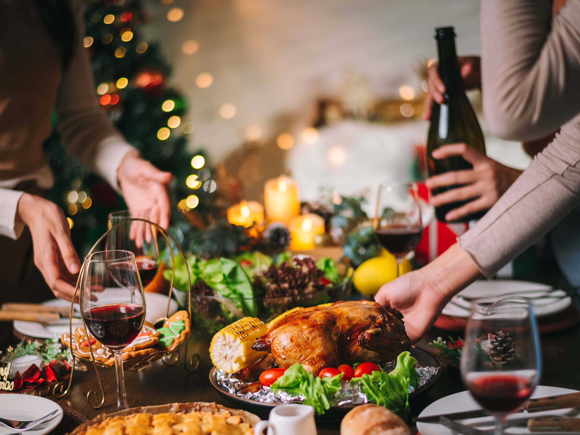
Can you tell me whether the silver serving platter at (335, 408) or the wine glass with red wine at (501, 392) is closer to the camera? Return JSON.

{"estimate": "wine glass with red wine"}

